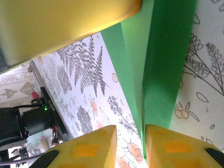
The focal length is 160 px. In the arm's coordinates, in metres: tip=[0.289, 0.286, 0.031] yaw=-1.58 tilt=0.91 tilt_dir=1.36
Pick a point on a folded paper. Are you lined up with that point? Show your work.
Folded paper: pixel (168, 56)
Spot straight below the gripper: (148, 122)
Gap right in the picture ≈ 0.012 m
Gap up in the picture ≈ 0.045 m
Picture right, in the arm's axes = (cos(yaw), sin(yaw)) = (cos(-1.58), sin(-1.58)) = (-0.009, -1.000)
Picture up, in the arm's axes = (-sin(yaw), cos(yaw)) = (1.000, -0.009)
Move = gap right * picture right + gap up * picture up = 0.012 * (-0.009, -1.000) + 0.045 * (1.000, -0.009) = (0.045, -0.012) m
New position = tip + move = (0.289, 0.286) + (0.045, -0.012) = (0.334, 0.274) m
Length of the move = sqrt(0.045^2 + (-0.012)^2) = 0.047 m
Lined up (within 0.02 m)? 0.047 >= 0.02, so no
